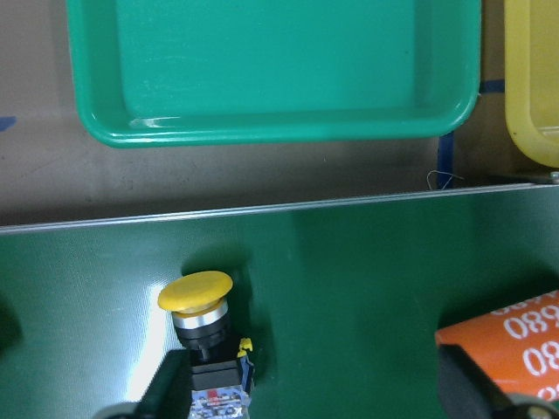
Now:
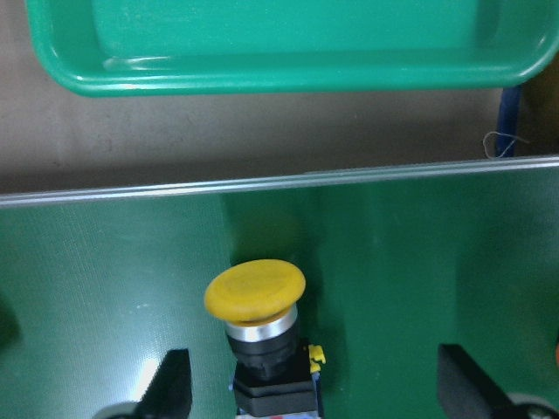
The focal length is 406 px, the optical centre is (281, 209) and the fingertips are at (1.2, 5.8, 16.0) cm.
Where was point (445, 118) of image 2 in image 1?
[395, 160]
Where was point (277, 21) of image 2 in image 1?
[261, 90]
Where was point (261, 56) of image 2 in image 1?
[250, 115]
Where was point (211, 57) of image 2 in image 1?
[211, 116]
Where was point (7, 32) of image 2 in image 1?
[55, 99]
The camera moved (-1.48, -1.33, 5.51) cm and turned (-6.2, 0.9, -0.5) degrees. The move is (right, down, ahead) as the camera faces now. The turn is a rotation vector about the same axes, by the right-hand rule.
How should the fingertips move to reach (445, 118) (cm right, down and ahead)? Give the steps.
Match in image 1: (395, 160)
Lens distortion: small
With the camera's turn undone = (395, 160) rotated by (6.2, -0.9, 0.5) degrees = (391, 116)
Shift in x = 391 - 445 = -54 px
Pixels from centre = 391 - 281 = 110 px
Depth = (focal length * move right - pixels from centre * move ahead) / shift = (406 * (-1.48) - 110 * 5.51) / (-54) = (-600.88 - 606.1) / (-54) = -1206.98 / (-54) = 22.4 cm
Right of the camera = (x - centre x) * depth / focal length = (445 - 281) * 22.4 / 406 = 9.0 cm
Down from the camera = (y - centre y) * depth / focal length = (118 - 209) * 22.4 / 406 = -5.0 cm
Offset = (right, down, depth) - fingertips = (9.0, -5.0, 22.4) - (1.2, 5.8, 16.0) = (7.8, -10.8, 6.4) cm
Between the fingers? no
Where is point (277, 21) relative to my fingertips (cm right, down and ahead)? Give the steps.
Match in image 1: (261, 90)
Lens distortion: small
With the camera's turn undone = (261, 90) rotated by (6.2, -0.9, 0.5) degrees = (255, 40)
Shift in x = 255 - 277 = -22 px
Pixels from centre = 255 - 281 = -26 px
Depth = (focal length * move right - pixels from centre * move ahead) / shift = (406 * (-1.48) - (-26) * 5.51) / (-22) = (-600.88 - (-143.26)) / (-22) = -457.62 / (-22) = 20.8 cm
Right of the camera = (x - centre x) * depth / focal length = (277 - 281) * 20.8 / 406 = -0.2 cm
Down from the camera = (y - centre y) * depth / focal length = (21 - 209) * 20.8 / 406 = -9.6 cm
Offset = (right, down, depth) - fingertips = (-0.2, -9.6, 20.8) - (1.2, 5.8, 16.0) = (-1.4, -15.4, 4.8) cm
Between the fingers? no
